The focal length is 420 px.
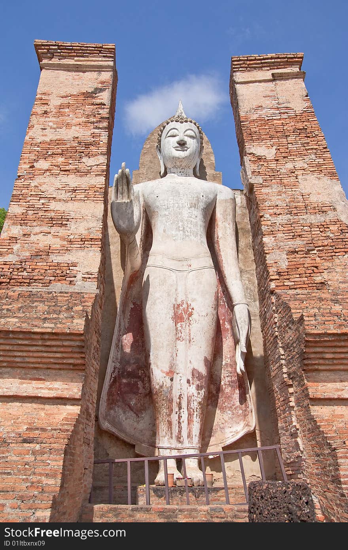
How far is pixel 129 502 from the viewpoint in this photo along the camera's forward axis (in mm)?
4223

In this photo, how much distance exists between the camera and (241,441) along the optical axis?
5812 millimetres

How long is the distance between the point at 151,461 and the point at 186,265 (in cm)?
263

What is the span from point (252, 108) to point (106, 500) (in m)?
6.47

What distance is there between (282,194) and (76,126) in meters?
3.49

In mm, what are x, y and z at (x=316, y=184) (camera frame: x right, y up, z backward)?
(2166, 1373, -6457)

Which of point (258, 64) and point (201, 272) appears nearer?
point (201, 272)

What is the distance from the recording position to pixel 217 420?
5770mm

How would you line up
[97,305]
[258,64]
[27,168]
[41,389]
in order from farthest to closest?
[258,64] → [27,168] → [97,305] → [41,389]

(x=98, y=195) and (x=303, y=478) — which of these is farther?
(x=98, y=195)

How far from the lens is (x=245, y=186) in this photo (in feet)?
22.7

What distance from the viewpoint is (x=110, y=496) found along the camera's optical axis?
4.61 m

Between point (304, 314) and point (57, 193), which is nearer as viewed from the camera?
point (304, 314)

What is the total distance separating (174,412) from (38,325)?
1966 mm

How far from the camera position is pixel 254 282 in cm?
698

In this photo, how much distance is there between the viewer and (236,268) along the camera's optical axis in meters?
6.28

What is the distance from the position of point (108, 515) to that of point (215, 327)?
8.64 ft

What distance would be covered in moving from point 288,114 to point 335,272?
10.5ft

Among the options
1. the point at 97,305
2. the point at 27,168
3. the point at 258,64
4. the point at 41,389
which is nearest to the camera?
the point at 41,389

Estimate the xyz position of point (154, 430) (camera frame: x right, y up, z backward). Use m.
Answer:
(-0.26, -2.05, -5.61)

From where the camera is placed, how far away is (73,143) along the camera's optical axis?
674cm

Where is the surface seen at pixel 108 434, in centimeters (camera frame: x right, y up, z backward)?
(-89, -216, -577)

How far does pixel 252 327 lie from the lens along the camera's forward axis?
6656mm
